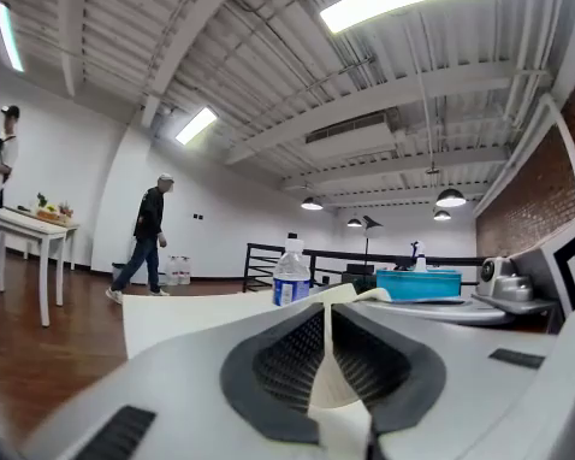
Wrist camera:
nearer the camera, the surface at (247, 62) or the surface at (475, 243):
surface at (247, 62)
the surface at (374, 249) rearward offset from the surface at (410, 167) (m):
2.27
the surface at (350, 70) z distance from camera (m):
1.51
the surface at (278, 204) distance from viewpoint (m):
5.21
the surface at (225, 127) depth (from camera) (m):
3.02
